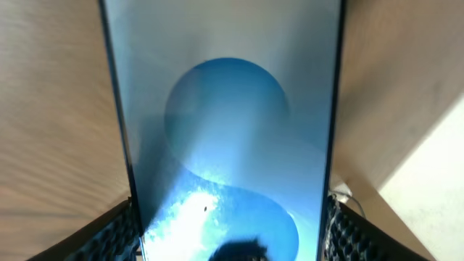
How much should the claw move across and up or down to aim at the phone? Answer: 0.2 centimeters left, 5.9 centimeters up.
